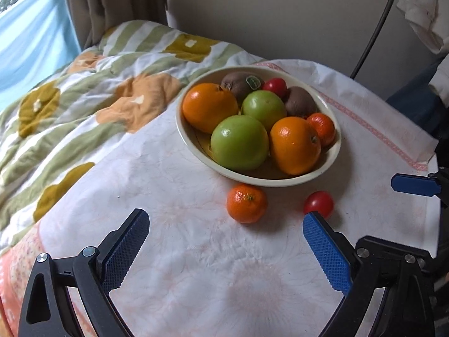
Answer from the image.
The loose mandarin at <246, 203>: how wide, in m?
Looks like 0.036 m.
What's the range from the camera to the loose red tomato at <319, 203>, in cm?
16.4 cm from the camera.
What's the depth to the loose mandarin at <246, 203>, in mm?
It's 156 mm away.
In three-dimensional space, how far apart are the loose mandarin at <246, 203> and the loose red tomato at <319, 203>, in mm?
Approximately 71 mm.
